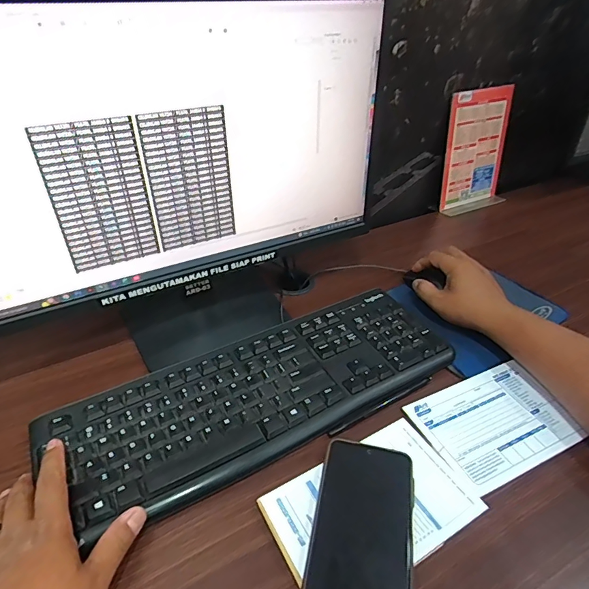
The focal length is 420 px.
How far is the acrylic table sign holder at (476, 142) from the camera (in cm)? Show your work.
Opposite edges: (482, 88), (470, 211)
True size ≈ 23.5 cm
Size in the image = sqrt((482 - 470)^2 + (211 - 88)^2) = 124 px
Depth = focal length * true size / size in the image = 420 * 23.5 / 124 = 79.6 cm
